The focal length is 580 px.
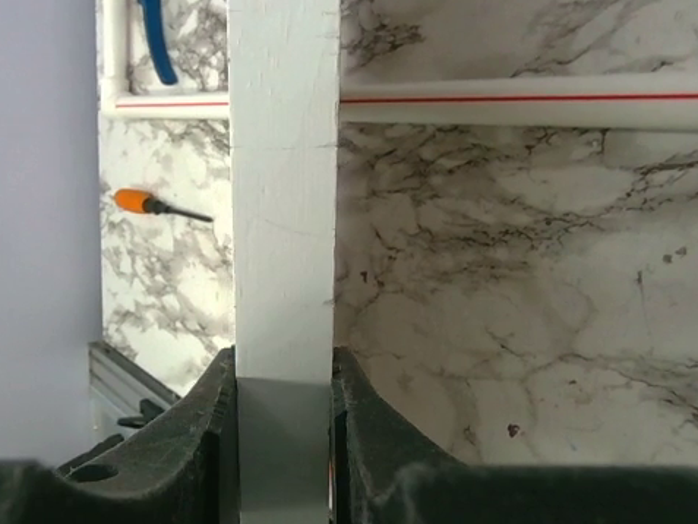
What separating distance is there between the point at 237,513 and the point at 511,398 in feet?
0.916

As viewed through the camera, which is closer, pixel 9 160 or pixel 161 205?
pixel 161 205

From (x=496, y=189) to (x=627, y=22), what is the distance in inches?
4.22

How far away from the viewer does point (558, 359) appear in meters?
0.334

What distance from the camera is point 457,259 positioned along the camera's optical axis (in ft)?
1.239

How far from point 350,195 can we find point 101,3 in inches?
19.77

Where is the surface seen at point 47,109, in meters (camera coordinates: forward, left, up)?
(0.765, 0.412, 0.209)

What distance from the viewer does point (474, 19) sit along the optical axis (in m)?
0.353

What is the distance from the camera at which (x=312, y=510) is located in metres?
0.133

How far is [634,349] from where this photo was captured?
30.4 centimetres

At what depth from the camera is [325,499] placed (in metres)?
0.133

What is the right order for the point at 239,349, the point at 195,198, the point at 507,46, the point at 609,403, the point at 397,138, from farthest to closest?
the point at 195,198 → the point at 397,138 → the point at 507,46 → the point at 609,403 → the point at 239,349

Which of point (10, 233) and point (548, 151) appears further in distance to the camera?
point (10, 233)

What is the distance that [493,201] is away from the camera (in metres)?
0.356

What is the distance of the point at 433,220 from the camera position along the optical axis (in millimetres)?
388

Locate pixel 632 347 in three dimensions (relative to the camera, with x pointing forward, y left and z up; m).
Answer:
(0.305, -0.148, -0.045)

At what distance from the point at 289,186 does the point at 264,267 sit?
18 mm

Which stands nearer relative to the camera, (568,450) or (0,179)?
(568,450)

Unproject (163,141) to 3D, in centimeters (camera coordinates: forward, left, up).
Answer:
(64.2, 21.0, 13.6)

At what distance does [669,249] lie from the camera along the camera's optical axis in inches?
11.38

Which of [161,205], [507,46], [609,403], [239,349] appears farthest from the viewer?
[161,205]

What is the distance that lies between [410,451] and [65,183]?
841mm

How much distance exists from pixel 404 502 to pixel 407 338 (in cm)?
37.4
